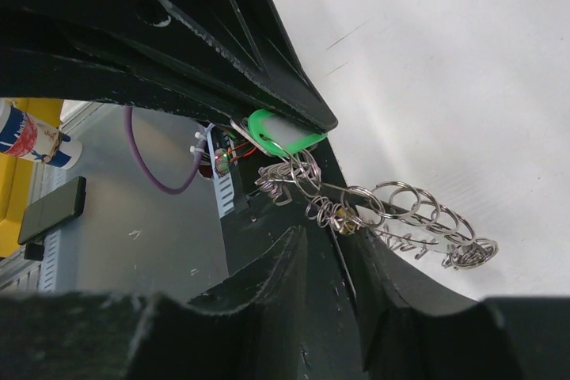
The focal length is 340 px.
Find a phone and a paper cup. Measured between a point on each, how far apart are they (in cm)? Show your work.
Phone: at (58, 207), depth ≈ 58.4 cm
Paper cup: at (30, 140), depth ≈ 57.1 cm
Difference in the image plane ≈ 12.0 cm
Depth difference = 58.4 - 57.1 = 1.3 cm
Distance = √(difference in the image plane² + depth difference²) = √(12.0² + 1.3²) = 12.1 cm
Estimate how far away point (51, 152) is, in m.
0.603
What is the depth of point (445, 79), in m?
0.346
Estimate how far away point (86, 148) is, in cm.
64.5
